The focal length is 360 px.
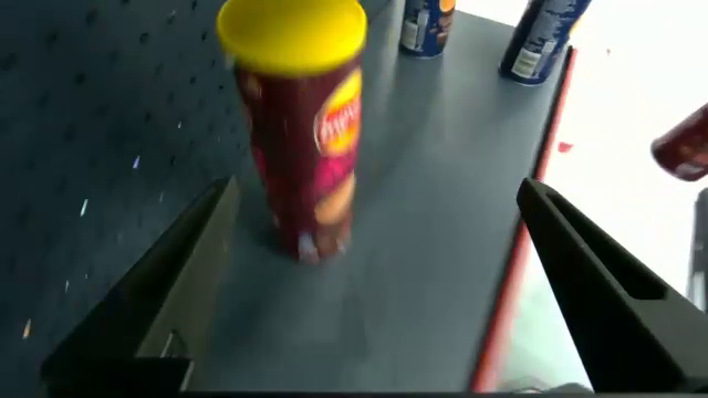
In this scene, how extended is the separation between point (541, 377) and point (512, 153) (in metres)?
0.22

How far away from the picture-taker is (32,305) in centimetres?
24.2

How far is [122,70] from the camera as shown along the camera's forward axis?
0.23m

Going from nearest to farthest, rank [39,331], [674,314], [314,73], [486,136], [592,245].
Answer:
[674,314], [592,245], [314,73], [39,331], [486,136]

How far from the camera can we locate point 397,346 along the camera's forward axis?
0.28 m

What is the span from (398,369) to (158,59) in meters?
0.28

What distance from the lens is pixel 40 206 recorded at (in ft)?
0.72

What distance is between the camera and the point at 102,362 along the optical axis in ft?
0.20

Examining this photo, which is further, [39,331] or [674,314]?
[39,331]

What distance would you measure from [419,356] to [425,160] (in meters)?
0.20

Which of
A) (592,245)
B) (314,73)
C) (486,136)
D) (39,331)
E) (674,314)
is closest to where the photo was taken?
(674,314)

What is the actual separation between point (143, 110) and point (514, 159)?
350 millimetres

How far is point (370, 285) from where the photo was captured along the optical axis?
0.31 meters

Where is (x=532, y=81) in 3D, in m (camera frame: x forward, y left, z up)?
(0.456, -0.226, 0.158)

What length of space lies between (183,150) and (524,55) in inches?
15.78

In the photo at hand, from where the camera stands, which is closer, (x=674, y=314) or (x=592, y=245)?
(x=674, y=314)

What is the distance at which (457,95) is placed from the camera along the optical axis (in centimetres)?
45.3

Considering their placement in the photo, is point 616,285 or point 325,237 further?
point 325,237

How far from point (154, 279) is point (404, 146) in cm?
34.5

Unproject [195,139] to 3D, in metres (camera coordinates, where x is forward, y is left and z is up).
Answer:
(0.319, 0.140, 0.058)

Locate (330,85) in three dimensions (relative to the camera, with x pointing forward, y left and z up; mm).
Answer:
(164, 11, 54)

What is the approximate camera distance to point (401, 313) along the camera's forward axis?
0.29 metres

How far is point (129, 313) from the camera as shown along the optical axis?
72mm
